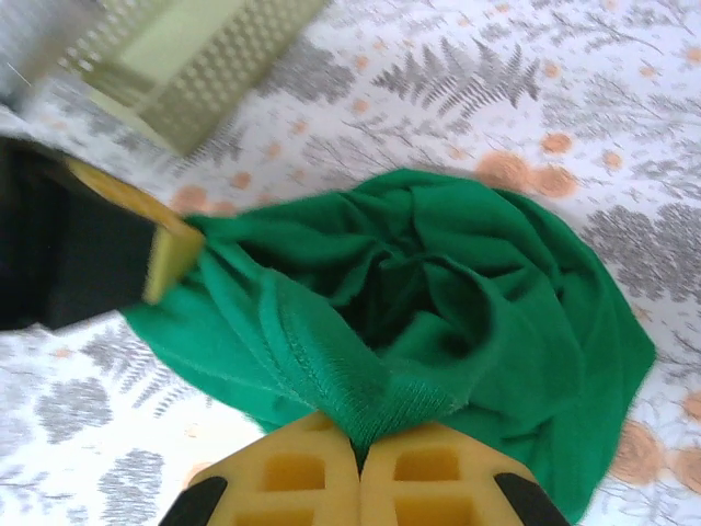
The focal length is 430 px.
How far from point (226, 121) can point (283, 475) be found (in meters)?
0.435

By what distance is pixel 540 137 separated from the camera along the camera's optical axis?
0.368 metres

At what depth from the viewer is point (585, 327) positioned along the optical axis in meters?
0.268

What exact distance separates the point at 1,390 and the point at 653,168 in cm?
58.5

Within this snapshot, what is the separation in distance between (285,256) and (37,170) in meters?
0.128

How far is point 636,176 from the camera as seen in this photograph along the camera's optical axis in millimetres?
338

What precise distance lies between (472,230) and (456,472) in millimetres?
251

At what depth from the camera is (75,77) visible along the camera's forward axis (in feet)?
1.276

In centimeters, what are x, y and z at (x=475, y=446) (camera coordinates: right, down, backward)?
(2.0, 3.1, -7.1)

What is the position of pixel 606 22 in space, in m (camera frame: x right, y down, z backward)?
(0.239, -0.228, -0.401)

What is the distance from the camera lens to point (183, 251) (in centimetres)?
18.5

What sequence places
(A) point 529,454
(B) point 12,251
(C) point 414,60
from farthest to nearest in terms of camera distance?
(C) point 414,60, (A) point 529,454, (B) point 12,251

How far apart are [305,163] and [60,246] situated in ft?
0.910

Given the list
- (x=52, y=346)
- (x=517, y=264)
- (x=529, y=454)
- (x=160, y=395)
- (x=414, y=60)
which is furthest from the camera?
(x=414, y=60)

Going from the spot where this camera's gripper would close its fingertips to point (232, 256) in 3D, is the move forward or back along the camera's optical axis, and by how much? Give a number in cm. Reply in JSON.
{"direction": "forward", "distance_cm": 9.5}

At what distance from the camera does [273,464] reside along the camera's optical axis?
6.9 centimetres

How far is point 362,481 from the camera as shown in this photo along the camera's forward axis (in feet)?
0.203

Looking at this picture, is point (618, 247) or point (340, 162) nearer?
point (618, 247)

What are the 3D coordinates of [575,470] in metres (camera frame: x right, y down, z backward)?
(0.126, 0.118, -0.241)

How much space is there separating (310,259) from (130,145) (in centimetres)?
31.8

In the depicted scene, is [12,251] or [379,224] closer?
[12,251]

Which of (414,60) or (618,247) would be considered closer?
(618,247)

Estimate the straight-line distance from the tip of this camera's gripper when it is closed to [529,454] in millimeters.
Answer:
193

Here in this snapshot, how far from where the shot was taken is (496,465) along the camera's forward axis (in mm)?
65

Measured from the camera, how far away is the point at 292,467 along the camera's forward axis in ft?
0.236

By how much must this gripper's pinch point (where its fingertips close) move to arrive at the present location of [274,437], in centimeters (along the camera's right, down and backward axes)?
(-1.5, -0.5, 1.8)

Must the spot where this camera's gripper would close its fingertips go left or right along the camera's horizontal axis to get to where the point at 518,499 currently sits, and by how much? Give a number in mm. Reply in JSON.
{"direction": "right", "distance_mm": 21}
